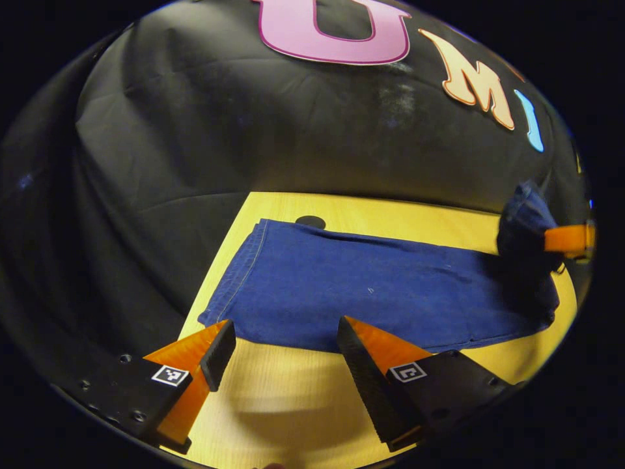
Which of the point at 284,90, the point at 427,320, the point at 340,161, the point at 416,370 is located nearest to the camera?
the point at 416,370

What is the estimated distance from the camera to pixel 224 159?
382 millimetres

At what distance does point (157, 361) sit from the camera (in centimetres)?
6.5

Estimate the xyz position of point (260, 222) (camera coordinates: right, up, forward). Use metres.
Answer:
(-0.091, 0.024, 0.355)

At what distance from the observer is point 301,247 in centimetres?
30.9

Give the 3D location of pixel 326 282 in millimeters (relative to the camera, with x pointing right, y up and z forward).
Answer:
(19, -69, 258)

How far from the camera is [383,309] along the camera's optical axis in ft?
0.73

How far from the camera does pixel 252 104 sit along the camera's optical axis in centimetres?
30.5

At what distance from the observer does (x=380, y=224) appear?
368 mm

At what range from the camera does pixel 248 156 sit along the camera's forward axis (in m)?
0.39

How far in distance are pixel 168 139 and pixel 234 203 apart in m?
0.23

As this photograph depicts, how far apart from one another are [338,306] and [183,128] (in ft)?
1.51

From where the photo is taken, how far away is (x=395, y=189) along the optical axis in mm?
428

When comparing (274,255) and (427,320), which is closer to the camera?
(427,320)

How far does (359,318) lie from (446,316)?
11.8cm

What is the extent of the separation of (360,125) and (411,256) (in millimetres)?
286

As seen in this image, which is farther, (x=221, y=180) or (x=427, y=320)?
(x=221, y=180)

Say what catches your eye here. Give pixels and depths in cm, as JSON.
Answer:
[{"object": "cuffs", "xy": [232, 286], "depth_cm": 24.3}, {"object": "yellow table", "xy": [284, 390], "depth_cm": 14.5}]
